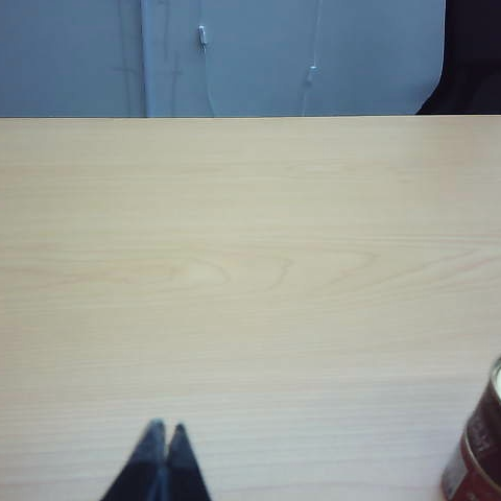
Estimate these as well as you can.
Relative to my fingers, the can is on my right.
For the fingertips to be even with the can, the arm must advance 6.2 centimetres.
